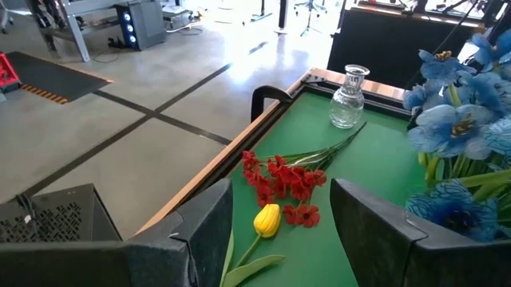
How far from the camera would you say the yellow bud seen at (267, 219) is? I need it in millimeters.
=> 372
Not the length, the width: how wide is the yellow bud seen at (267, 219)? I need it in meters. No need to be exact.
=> 0.04
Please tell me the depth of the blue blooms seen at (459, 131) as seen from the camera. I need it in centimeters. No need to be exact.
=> 12
